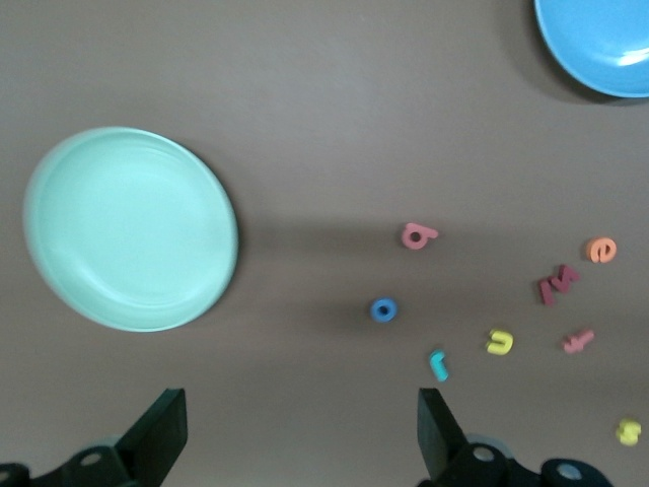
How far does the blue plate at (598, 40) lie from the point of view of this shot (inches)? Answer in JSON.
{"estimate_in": 13.7}
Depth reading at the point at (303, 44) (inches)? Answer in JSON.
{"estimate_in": 14.1}
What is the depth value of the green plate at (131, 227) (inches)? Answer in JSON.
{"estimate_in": 15.3}
